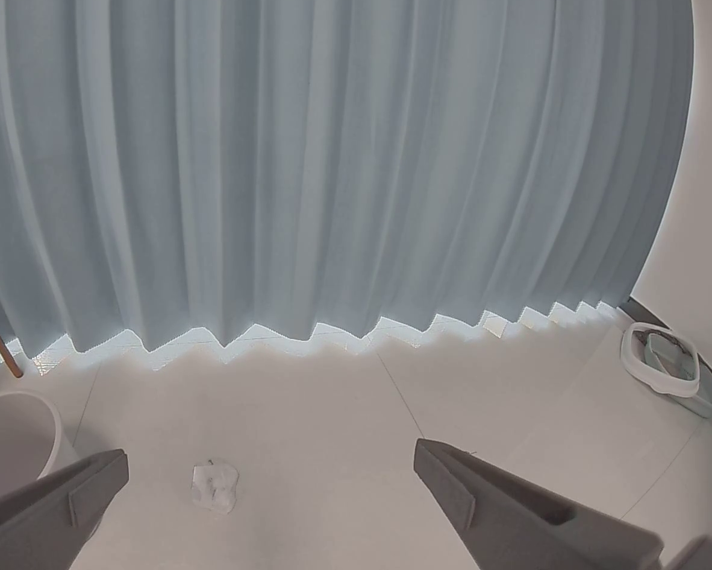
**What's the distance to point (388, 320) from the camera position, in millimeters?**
1040 mm

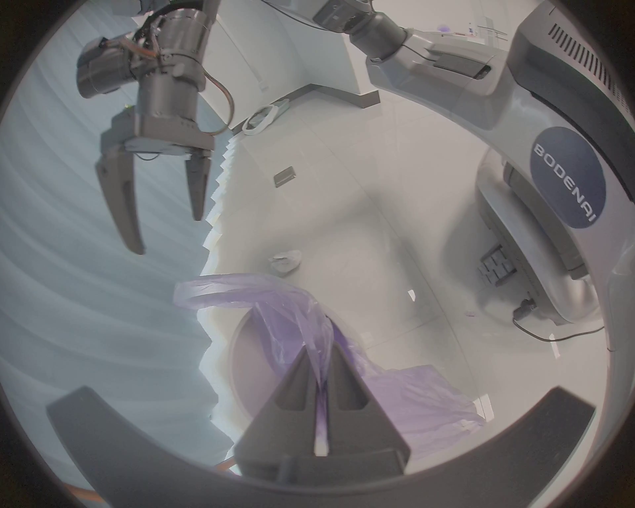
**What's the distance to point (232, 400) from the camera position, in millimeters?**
454 mm

